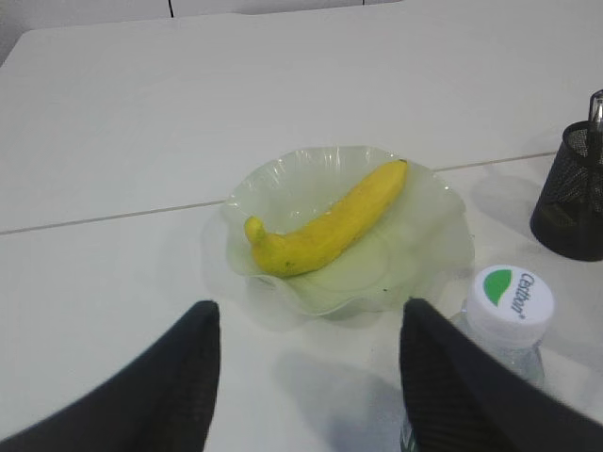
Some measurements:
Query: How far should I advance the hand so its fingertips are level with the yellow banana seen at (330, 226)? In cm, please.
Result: 29.0
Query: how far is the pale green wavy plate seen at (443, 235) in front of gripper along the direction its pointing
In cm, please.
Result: 27.7
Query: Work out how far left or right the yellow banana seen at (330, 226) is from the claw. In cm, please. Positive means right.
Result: 2.1
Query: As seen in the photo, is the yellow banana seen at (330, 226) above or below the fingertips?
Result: above
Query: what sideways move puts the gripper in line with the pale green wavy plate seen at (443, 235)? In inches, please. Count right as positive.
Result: 4.7
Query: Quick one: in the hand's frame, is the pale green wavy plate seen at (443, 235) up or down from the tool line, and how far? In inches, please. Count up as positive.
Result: -3.6
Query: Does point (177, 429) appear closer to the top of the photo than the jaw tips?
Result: no
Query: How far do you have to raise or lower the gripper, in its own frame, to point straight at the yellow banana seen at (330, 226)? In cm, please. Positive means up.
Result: -8.9
